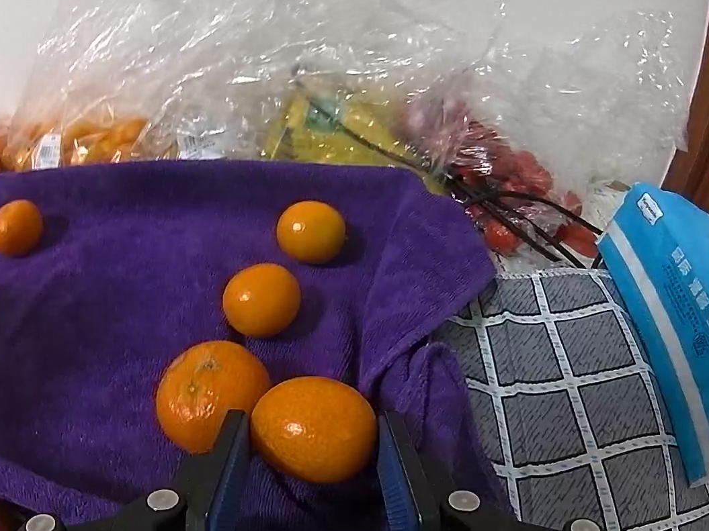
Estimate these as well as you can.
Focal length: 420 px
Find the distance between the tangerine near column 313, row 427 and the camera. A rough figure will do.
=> ~4 in
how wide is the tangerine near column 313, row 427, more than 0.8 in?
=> Yes
